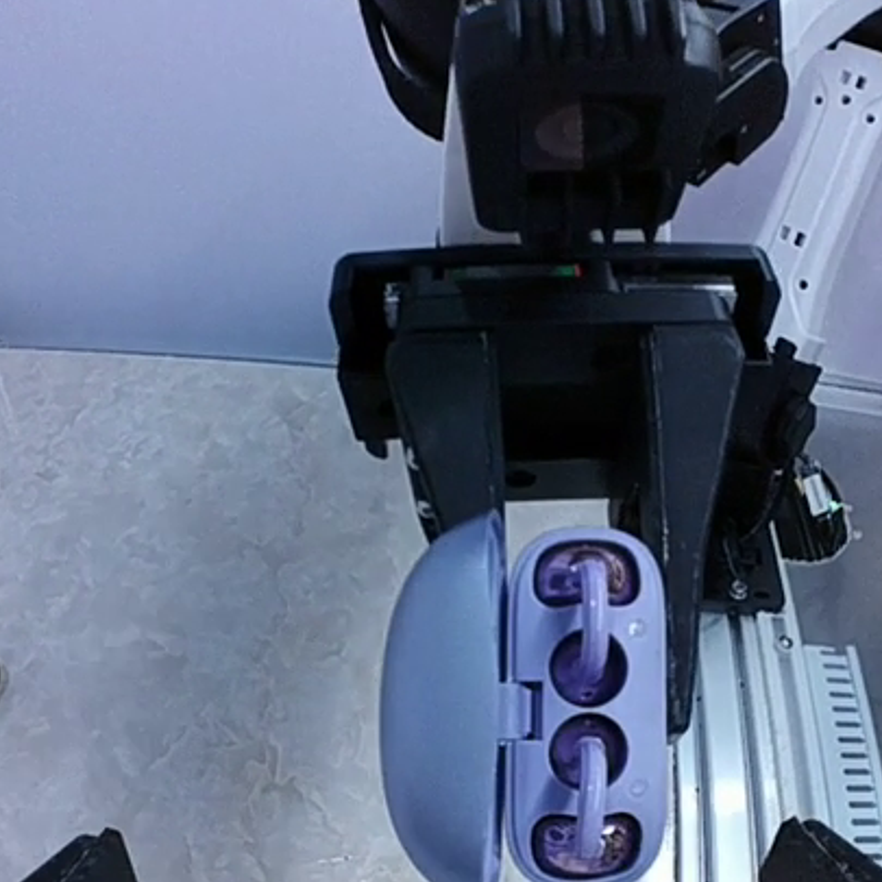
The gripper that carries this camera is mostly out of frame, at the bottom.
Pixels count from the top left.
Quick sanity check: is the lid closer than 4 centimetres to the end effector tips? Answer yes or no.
Yes.
